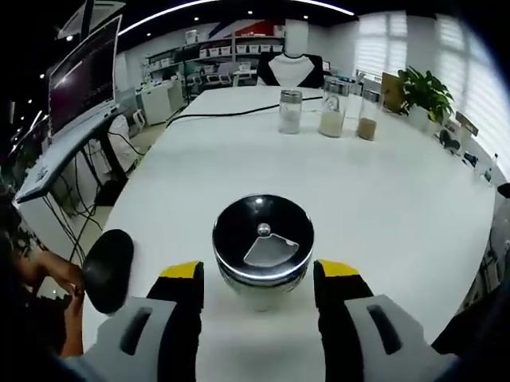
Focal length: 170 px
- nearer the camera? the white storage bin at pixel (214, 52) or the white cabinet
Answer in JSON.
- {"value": "white cabinet"}
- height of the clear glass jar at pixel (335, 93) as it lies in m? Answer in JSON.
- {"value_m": 0.116}
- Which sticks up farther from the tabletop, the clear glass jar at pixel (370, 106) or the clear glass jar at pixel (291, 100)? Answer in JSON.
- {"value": "clear glass jar at pixel (370, 106)"}
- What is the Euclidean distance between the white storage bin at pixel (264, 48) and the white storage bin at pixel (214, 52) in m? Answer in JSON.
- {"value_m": 1.353}
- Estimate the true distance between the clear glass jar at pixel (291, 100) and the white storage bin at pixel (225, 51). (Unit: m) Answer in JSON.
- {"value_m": 4.810}
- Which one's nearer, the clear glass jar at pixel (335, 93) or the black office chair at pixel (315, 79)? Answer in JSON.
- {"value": "clear glass jar"}
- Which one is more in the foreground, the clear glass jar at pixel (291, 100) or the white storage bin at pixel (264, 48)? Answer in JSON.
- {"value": "clear glass jar"}
